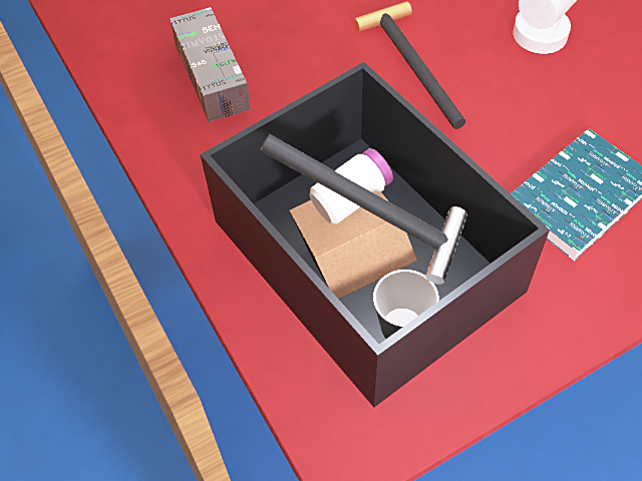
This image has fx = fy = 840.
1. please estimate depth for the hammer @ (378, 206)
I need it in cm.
111 centimetres
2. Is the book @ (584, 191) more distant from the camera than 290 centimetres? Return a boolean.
False
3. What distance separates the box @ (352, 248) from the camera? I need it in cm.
115 centimetres
